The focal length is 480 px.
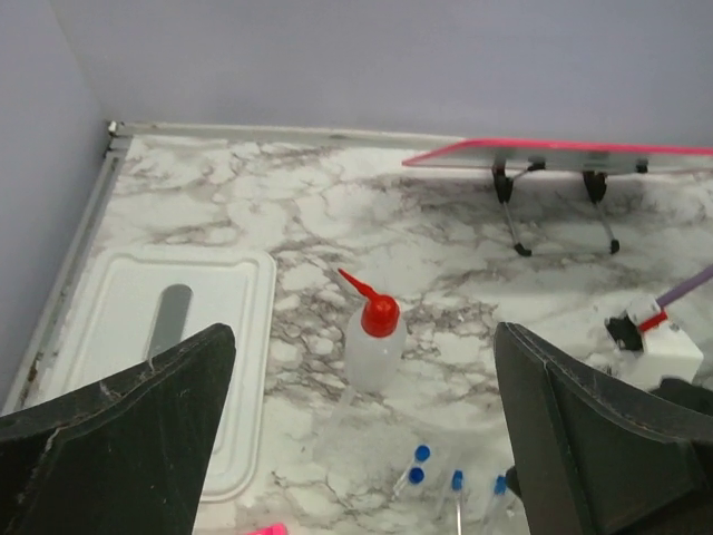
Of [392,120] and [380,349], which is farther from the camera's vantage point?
[392,120]

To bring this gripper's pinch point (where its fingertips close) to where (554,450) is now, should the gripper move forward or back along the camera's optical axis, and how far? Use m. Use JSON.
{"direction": "back", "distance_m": 0.052}

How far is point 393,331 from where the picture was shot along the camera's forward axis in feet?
1.47

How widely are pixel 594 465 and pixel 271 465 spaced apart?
0.45m

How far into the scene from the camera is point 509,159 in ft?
1.79

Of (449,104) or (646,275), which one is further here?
(449,104)

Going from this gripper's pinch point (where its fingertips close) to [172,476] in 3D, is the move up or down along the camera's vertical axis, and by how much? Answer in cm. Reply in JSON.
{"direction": "down", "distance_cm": 2.5}

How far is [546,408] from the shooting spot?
101mm

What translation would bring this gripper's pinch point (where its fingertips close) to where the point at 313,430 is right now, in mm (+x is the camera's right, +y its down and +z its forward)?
(-47, 149, 354)

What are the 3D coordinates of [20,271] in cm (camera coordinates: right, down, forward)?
(-38.1, 0.5, 57.1)

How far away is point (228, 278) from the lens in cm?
59.1

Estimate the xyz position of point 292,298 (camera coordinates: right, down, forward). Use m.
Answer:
(-0.077, 0.037, 0.593)

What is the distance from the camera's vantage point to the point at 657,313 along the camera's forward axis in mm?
294

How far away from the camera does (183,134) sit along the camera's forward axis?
2.483 feet

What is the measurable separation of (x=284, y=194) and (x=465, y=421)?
0.39m

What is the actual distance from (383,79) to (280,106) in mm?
164

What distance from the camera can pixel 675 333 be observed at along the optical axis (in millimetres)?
300

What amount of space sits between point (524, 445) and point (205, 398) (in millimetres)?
82

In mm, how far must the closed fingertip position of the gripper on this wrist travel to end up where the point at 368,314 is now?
282

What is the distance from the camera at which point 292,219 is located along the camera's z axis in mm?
665

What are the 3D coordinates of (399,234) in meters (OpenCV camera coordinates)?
(0.060, -0.045, 0.661)

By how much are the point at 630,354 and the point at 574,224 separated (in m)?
0.43

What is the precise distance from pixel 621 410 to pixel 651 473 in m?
0.02

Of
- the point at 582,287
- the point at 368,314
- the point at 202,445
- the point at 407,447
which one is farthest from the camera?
the point at 582,287

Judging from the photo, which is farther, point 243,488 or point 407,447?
point 407,447

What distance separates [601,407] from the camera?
7.9 cm

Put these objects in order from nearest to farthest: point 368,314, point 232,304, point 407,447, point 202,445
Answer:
point 202,445 < point 368,314 < point 407,447 < point 232,304
